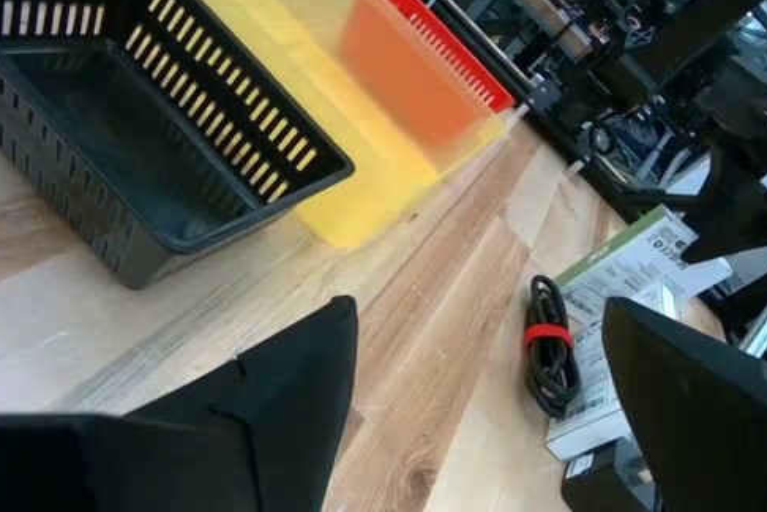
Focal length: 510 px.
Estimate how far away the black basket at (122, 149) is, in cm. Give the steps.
Real size ≈ 11.2 cm
Edges: (21, 170), (202, 1)
Size in pixels = √((202 - 21)² + (170 - 1)²) = 248 px
Distance from the camera = focal length × real size / size in pixels = 510 × 11.2 / 248 = 23.0 cm
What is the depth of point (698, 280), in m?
0.379
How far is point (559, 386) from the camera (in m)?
0.304
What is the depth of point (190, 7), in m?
0.247
